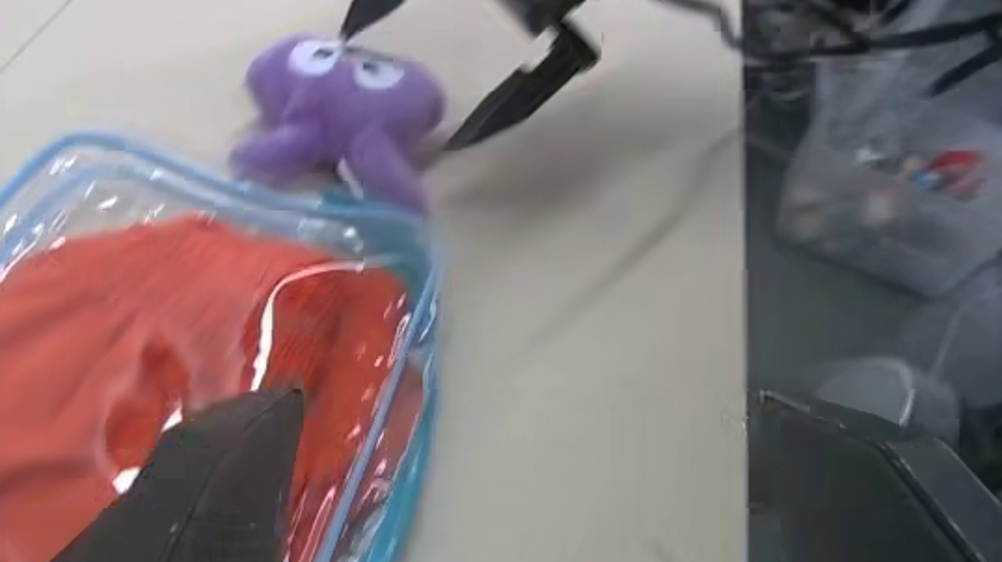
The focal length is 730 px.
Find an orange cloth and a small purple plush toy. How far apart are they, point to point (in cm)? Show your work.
Orange cloth: pixel (28, 414), depth ≈ 24.6 cm
Small purple plush toy: pixel (343, 107), depth ≈ 35.5 cm
Gap across the image ≈ 16.8 cm
Depth gap = 35.5 - 24.6 = 10.9 cm
Distance = sqrt(gap across the image^2 + depth gap^2) = sqrt(16.8^2 + 10.9^2) = 20.0 cm
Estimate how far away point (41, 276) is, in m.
0.28
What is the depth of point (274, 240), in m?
0.30
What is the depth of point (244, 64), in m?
0.40
